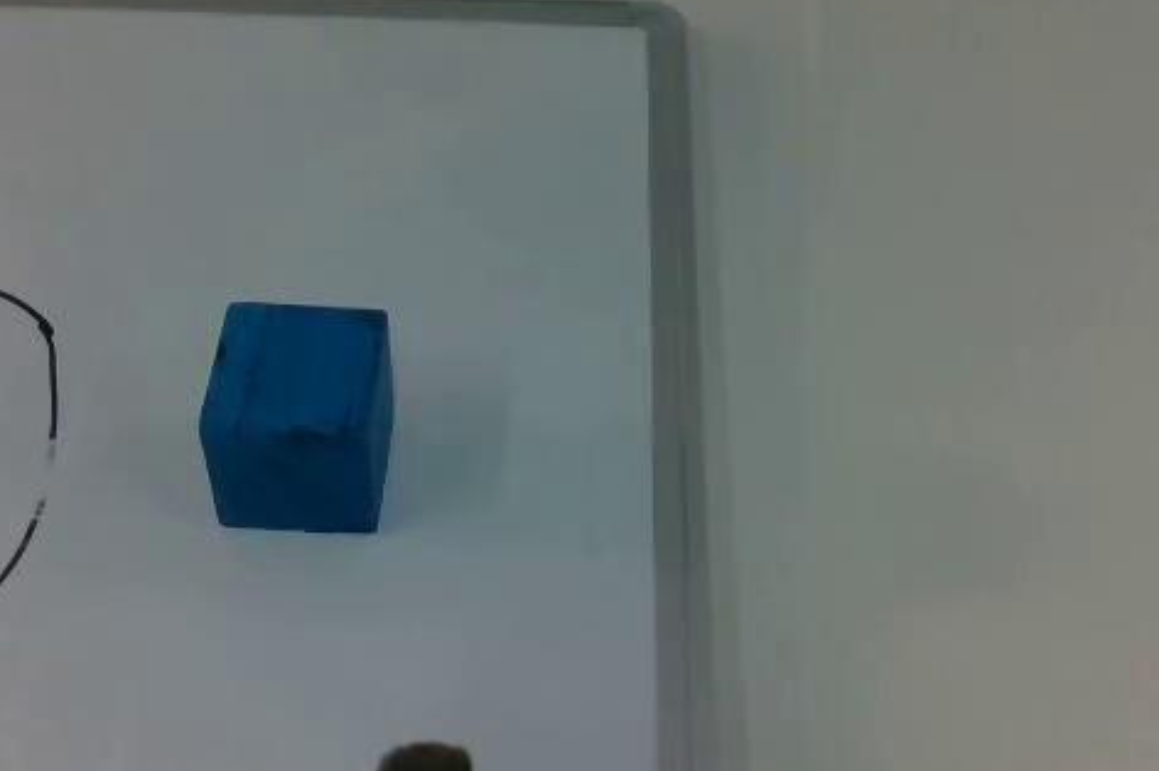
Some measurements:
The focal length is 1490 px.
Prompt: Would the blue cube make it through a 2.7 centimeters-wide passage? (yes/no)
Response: no

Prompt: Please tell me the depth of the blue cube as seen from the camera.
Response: It's about 42.7 centimeters away.

